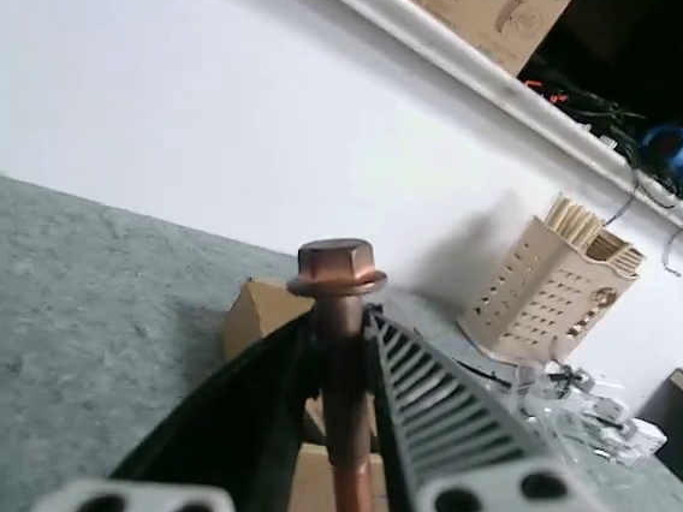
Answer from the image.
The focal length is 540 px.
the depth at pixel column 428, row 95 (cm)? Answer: 53.7 centimeters or so.
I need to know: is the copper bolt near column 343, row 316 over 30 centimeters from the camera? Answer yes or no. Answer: No.
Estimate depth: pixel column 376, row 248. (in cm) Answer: 62.1 centimeters or so.
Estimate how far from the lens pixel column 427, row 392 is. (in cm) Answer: Looks like 10.2 centimeters.
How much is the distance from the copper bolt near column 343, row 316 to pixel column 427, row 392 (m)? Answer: That's roughly 0.029 meters.
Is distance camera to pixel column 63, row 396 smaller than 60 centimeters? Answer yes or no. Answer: Yes.
